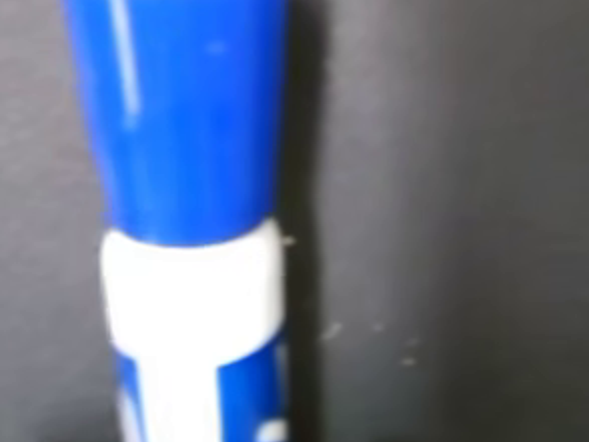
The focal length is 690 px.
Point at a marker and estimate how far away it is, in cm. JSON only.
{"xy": [177, 15], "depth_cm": 4.9}
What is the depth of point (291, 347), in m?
0.083
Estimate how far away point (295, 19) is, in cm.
6.6
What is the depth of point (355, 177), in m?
0.074
